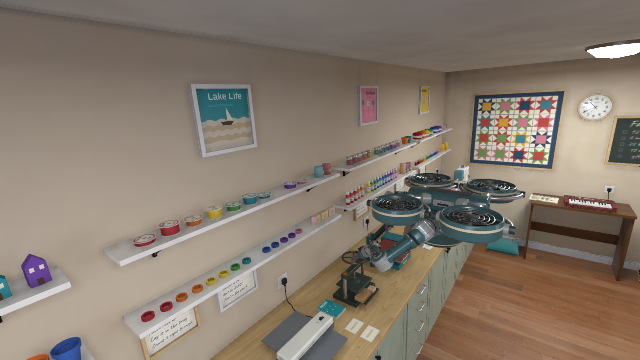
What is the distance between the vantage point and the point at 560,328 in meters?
2.657

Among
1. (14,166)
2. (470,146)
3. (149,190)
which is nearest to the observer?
(14,166)

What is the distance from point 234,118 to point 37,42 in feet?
2.340

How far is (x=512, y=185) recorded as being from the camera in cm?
154.3

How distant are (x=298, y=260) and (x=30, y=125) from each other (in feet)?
4.959

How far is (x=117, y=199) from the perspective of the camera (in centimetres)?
108.2

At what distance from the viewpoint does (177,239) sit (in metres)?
1.111

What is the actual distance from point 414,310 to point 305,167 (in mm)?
1321

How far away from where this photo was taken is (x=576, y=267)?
3.537 metres

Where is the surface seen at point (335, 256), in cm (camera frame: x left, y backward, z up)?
(-12.7, -236.2, -62.7)

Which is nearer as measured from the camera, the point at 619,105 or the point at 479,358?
the point at 479,358

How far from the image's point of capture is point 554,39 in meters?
1.863

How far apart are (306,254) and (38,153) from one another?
1520 millimetres

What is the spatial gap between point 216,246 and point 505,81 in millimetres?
4068

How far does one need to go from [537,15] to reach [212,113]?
148.0 cm

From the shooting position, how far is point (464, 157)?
4277mm

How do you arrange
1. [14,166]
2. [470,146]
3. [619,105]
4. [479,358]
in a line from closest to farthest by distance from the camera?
[14,166] < [479,358] < [619,105] < [470,146]

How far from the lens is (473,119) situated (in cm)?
407.3

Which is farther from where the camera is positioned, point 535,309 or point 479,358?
point 535,309

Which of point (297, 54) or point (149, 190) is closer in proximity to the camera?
point (149, 190)

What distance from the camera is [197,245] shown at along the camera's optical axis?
1.366 m

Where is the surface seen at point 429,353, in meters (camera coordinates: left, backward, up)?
(-0.941, -2.475, -1.490)

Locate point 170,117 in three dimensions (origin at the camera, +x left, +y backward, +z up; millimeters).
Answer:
(622, -1198, 260)
